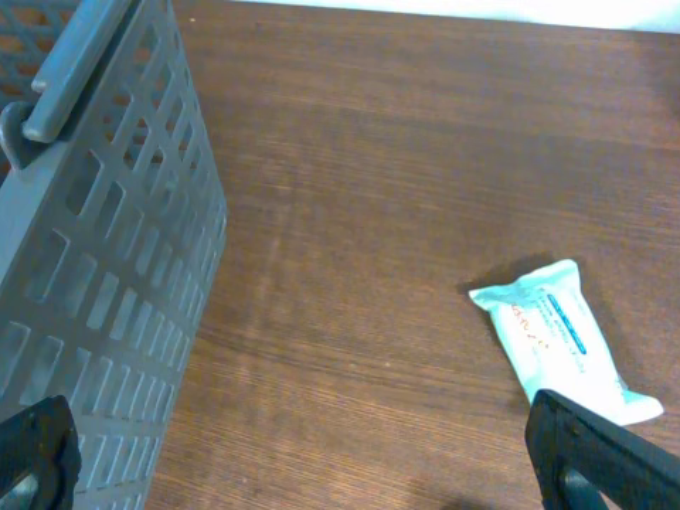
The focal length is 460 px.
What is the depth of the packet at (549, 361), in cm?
32.4
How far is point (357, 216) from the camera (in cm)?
43.4
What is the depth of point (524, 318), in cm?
35.1
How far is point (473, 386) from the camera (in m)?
0.360
